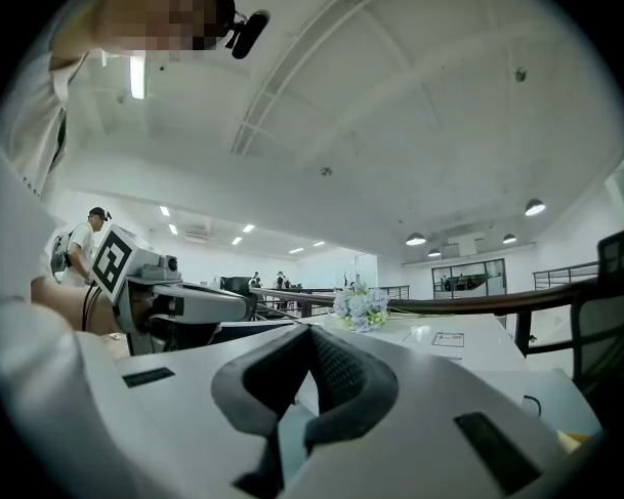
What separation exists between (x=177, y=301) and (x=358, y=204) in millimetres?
4254

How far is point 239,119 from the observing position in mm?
1739

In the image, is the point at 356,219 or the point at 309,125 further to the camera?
the point at 356,219

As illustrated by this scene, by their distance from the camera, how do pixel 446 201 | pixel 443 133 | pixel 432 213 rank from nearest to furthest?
pixel 443 133 → pixel 446 201 → pixel 432 213

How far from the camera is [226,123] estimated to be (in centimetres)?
177.9

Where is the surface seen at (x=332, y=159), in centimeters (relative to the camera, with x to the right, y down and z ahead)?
(39.2, -175.6, 273.0)

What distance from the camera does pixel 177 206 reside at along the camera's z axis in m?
2.008

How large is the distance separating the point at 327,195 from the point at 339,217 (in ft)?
2.133

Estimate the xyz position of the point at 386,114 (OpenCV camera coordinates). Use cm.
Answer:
(115.7, -211.5, 179.0)

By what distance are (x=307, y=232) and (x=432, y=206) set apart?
359.2 cm

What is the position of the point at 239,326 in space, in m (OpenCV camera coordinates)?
(-0.156, 0.165, 0.297)

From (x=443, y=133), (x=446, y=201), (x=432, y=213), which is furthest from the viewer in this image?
(x=432, y=213)

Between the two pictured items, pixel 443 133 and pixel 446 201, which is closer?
pixel 443 133

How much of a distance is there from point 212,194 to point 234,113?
132.6 centimetres

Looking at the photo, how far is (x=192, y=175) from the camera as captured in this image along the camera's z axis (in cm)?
205.2

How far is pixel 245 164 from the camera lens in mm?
2523

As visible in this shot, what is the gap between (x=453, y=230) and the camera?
4.332 meters

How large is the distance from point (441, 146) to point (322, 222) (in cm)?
297.6

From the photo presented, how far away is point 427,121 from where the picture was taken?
1.709 metres

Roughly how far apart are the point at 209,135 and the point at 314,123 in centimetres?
173.9

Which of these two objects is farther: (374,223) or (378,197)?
(374,223)

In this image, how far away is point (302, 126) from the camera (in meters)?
2.132

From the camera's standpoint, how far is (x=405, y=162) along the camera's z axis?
8.442 feet
